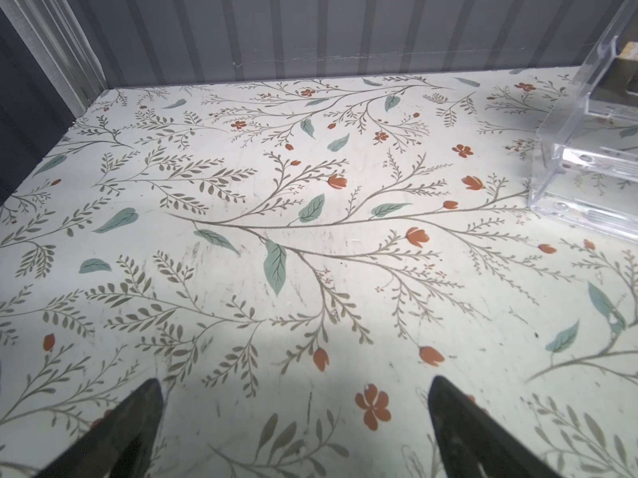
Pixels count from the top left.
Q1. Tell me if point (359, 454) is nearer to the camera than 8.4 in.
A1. yes

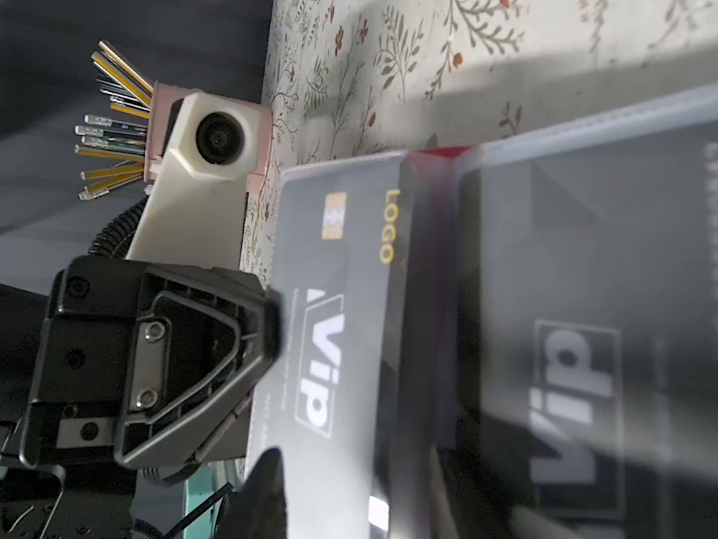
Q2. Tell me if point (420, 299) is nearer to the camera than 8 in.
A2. yes

